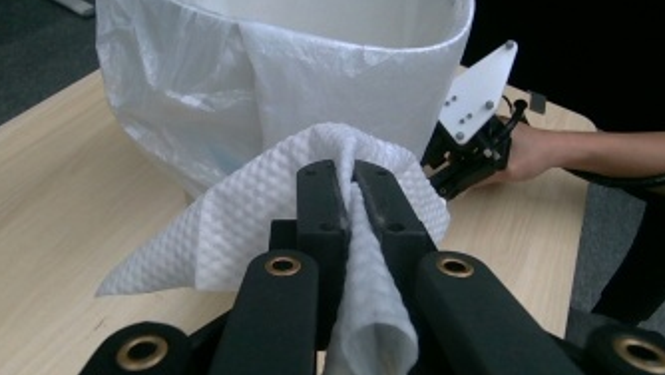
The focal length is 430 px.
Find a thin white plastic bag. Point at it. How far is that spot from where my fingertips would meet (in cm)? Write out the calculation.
Where the fingertips would meet: at (339, 196), depth ≈ 11.4 cm
Thin white plastic bag: at (277, 30), depth ≈ 21.9 cm
Forward = object depth - fingertip depth = 21.9 - 11.4 = 10.5 cm
Right of the fingertips ≈ -2.2 cm
Down from the fingertips ≈ -7.7 cm
Total distance = sqrt(forward^2 + right^2 + down^2) = sqrt(10.5^2 + (-2.2)^2 + (-7.7)^2) = 13.2 cm
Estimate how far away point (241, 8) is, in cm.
36.7
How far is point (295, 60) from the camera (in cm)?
22.0
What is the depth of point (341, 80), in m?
0.223
